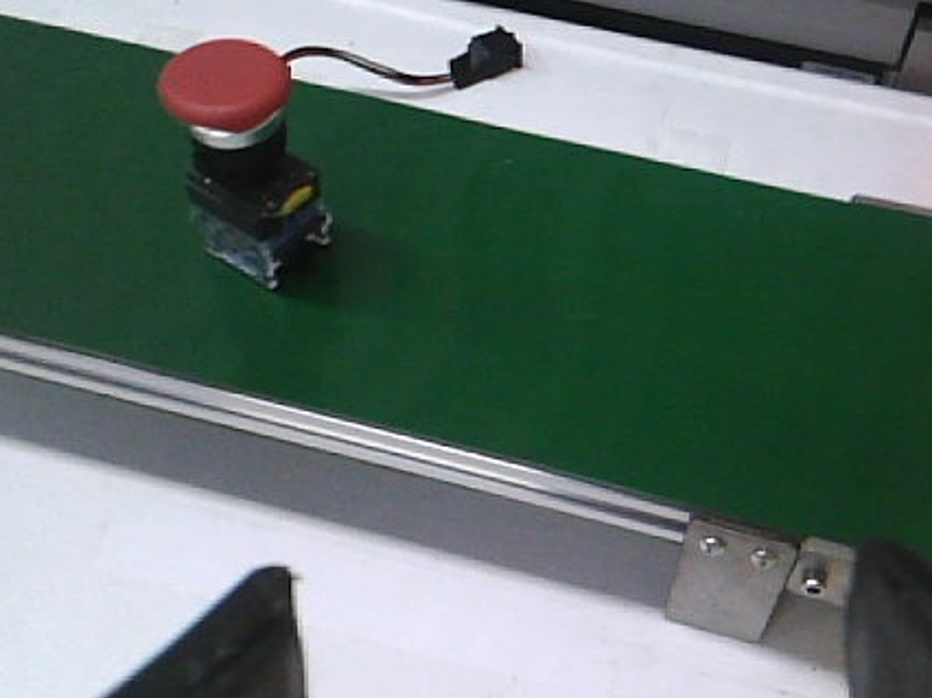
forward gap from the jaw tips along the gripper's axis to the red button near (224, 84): 24 cm
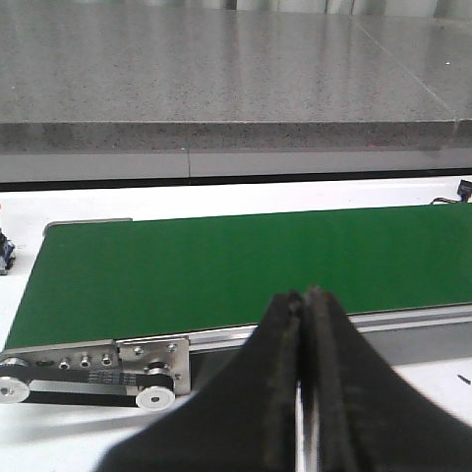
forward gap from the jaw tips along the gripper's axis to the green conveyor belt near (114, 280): 27 cm
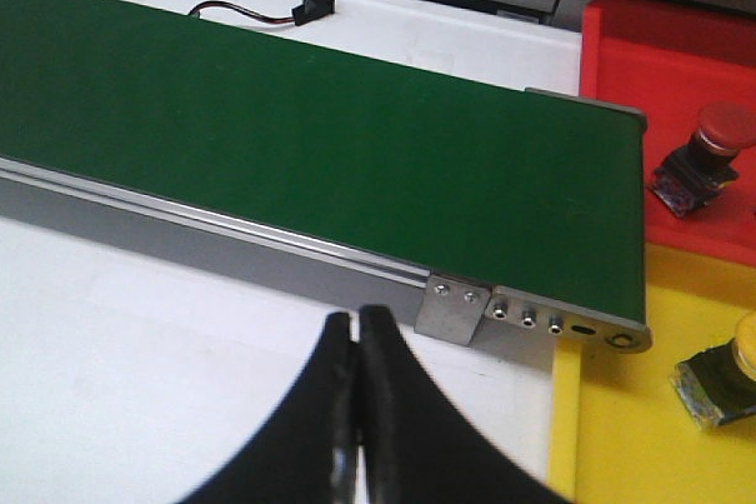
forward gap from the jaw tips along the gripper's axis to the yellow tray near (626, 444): 16 cm
